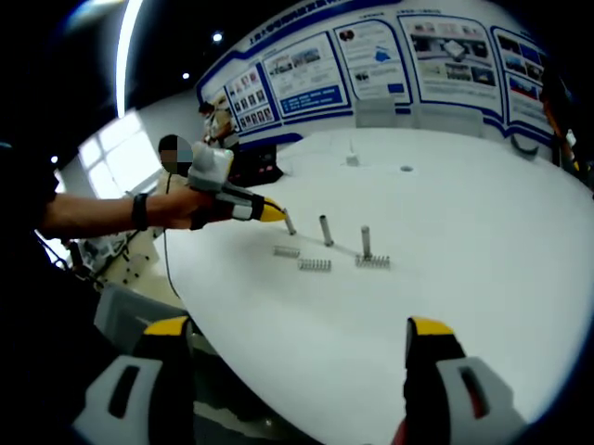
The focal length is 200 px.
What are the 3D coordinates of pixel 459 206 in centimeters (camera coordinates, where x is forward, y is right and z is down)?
(30.2, 33.1, -4.9)

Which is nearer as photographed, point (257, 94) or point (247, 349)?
point (247, 349)

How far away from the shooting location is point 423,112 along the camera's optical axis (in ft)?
2.403

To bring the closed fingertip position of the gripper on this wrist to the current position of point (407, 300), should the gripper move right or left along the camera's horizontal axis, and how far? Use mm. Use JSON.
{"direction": "right", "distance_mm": 133}

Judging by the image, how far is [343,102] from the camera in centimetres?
195.5

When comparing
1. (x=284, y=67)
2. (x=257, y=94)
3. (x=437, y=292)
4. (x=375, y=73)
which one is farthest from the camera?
(x=257, y=94)

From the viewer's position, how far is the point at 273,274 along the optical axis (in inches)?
12.43

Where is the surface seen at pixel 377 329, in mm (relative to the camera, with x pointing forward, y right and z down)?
(195, 91, 117)

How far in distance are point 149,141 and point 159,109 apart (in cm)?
75.0

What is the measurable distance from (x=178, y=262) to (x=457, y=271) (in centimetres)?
58.4

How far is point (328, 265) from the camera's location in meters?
0.295

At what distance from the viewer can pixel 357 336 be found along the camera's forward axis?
0.646 feet

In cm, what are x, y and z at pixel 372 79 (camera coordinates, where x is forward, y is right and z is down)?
(153.5, 78.7, -163.3)

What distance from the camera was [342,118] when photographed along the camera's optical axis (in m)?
2.123

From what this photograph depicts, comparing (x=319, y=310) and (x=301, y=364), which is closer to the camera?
(x=301, y=364)

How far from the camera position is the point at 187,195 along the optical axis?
271 millimetres

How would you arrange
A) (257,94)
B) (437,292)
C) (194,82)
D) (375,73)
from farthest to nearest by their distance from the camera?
(194,82) > (257,94) > (375,73) > (437,292)

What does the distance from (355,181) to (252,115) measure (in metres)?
3.209

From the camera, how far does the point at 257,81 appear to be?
7.692ft

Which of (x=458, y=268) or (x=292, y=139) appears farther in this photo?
(x=292, y=139)

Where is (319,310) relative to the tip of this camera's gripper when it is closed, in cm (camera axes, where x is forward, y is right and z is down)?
(11.5, 2.2, 4.4)

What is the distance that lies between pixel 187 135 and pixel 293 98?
2.724 metres

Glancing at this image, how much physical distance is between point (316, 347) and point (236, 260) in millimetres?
240

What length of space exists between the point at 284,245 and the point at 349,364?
9.66 inches

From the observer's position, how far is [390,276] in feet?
0.810

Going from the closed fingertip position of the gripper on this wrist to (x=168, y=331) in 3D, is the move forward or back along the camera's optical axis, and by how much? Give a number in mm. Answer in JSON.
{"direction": "back", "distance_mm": 51}

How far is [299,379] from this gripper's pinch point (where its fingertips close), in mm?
116
